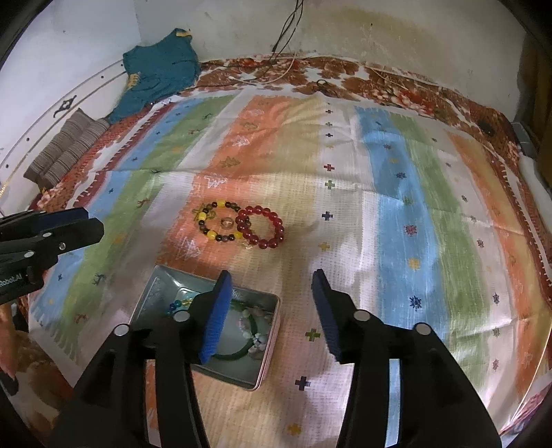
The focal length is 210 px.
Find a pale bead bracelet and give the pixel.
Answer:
[256, 339]

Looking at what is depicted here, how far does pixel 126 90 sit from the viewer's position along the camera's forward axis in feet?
2.129

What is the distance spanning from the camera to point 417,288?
0.236m

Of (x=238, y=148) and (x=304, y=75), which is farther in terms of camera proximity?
(x=304, y=75)

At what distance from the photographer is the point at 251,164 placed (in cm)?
38.2

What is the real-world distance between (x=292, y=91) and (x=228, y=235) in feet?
1.820

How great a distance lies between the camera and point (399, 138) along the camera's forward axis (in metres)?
0.432

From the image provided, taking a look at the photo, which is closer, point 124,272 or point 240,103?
point 124,272

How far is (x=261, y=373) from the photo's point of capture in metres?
0.141

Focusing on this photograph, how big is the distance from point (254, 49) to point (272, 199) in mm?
896

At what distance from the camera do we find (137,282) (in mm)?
247

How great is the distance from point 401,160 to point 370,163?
8.6cm

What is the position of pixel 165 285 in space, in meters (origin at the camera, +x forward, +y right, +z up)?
(0.217, -0.128, -0.070)

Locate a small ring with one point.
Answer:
(227, 222)

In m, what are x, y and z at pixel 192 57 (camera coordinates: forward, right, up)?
(0.744, -0.412, 0.832)

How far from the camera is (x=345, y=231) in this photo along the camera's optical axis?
290 millimetres

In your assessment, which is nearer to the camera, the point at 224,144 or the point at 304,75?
the point at 224,144

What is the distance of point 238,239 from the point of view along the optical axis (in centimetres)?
29.8

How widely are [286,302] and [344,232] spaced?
12.6 centimetres

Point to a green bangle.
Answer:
(241, 352)
